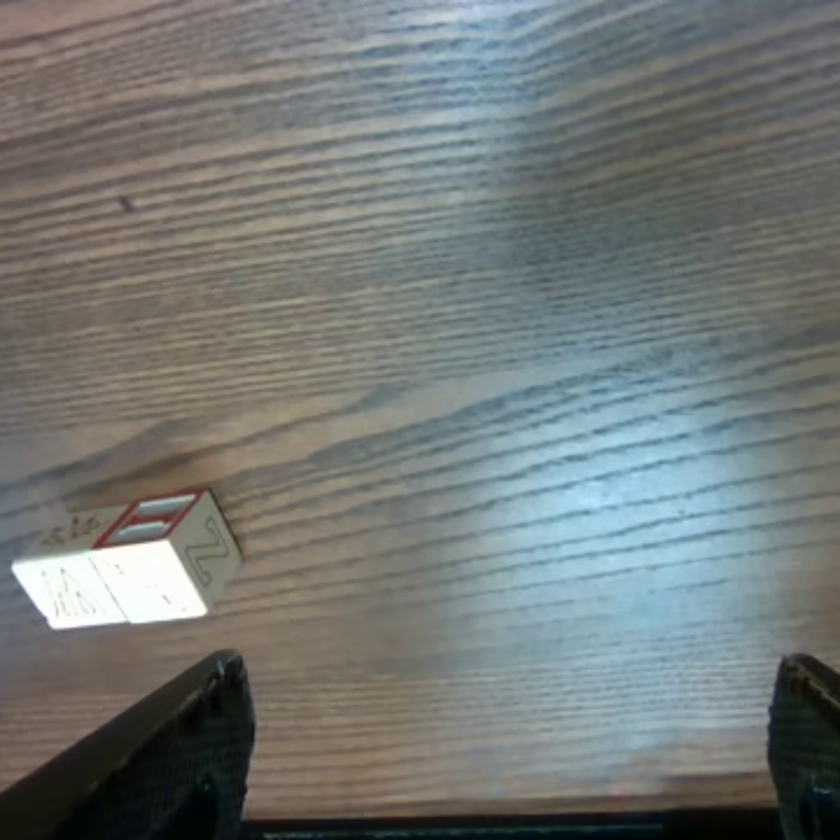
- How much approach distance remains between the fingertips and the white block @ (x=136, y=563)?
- around 0.124 m
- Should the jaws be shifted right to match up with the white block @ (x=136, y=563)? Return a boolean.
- false
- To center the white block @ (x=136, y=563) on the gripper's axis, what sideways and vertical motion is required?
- left 0.117 m and down 0.069 m
